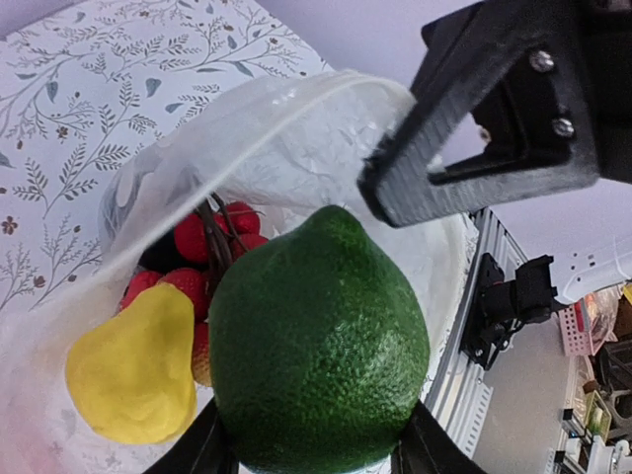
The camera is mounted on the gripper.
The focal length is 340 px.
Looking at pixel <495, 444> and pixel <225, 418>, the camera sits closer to pixel <225, 418>.
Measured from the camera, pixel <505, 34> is 7 cm away.
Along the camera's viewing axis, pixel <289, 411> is 6 cm out.
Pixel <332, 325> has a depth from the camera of 7 cm.
